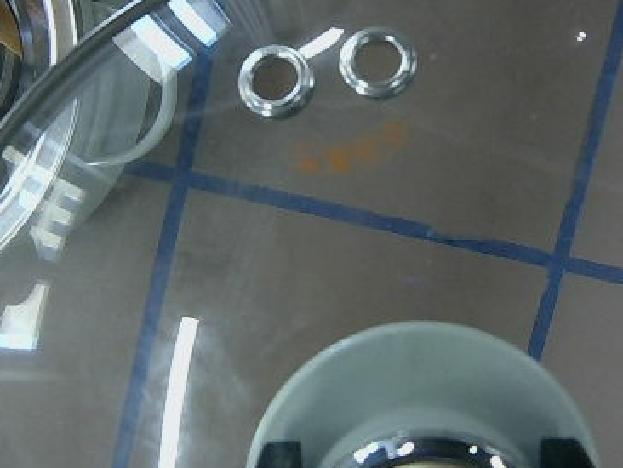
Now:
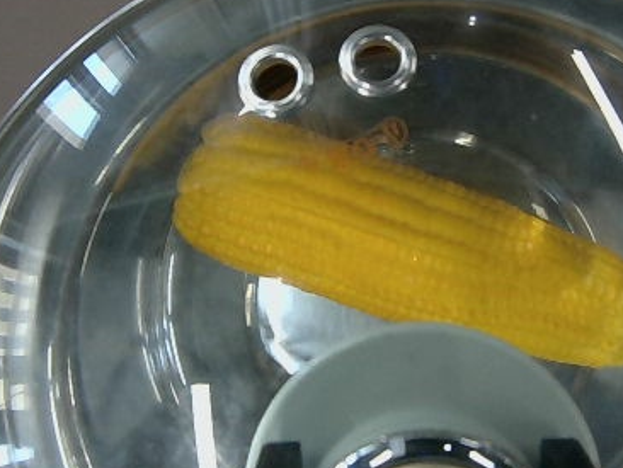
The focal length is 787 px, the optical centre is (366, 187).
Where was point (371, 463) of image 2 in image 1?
moved
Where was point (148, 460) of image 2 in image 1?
out of view
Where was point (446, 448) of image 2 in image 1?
moved
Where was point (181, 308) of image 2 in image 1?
out of view
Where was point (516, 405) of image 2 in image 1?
moved
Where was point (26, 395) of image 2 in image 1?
out of view
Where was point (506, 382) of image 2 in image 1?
moved
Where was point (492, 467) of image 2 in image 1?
moved
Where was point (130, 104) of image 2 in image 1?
out of view
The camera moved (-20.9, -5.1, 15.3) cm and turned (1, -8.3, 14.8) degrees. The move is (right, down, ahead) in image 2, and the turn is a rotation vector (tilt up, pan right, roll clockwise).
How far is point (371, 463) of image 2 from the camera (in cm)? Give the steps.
In image 1: it moved, so can't triangulate
Estimated depth ~ 14.0 cm
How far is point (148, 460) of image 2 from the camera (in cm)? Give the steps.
In image 1: out of view, so can't triangulate
Estimated depth ~ 25.6 cm
